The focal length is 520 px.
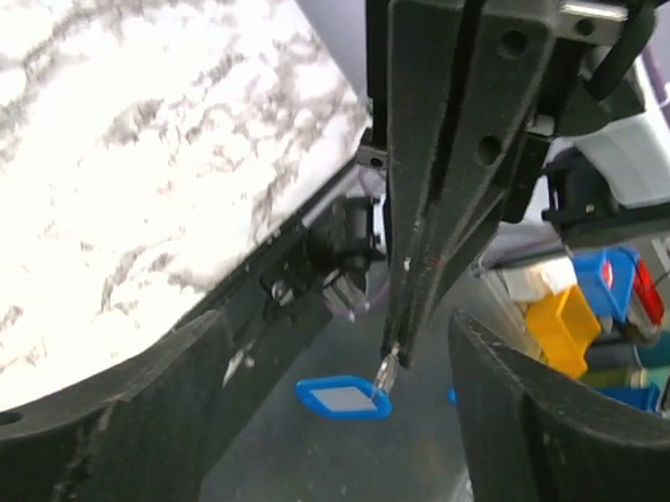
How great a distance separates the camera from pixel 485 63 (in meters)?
0.155

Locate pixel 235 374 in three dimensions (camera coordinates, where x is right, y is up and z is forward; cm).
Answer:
(-11.8, -14.7, 62.4)

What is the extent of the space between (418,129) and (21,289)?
474mm

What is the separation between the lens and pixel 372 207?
2.038ft

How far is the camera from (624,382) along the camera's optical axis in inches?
95.33

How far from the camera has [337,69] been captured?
83.5cm

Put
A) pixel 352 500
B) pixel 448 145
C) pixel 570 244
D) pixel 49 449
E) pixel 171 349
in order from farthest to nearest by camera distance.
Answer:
pixel 352 500 → pixel 570 244 → pixel 448 145 → pixel 171 349 → pixel 49 449

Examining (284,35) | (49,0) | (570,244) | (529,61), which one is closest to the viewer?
(529,61)

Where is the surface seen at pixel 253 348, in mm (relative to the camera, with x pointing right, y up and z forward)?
(-99, -120, 646)

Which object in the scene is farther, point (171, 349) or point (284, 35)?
point (284, 35)

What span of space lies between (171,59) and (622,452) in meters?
0.695

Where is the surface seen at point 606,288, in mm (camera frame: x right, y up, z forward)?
(558, -76, 1039)

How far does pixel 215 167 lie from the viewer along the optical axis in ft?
2.176

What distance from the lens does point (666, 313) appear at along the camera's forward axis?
1.371 metres

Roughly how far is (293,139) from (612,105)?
52.0 centimetres

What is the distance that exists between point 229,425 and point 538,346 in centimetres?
69.0

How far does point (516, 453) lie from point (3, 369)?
1.730 ft

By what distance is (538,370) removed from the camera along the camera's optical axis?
9.7 centimetres

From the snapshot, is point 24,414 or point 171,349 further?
point 171,349

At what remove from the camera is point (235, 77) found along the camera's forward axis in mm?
707

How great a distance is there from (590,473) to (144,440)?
71 mm

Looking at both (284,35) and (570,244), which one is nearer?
(570,244)

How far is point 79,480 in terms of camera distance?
0.071 meters
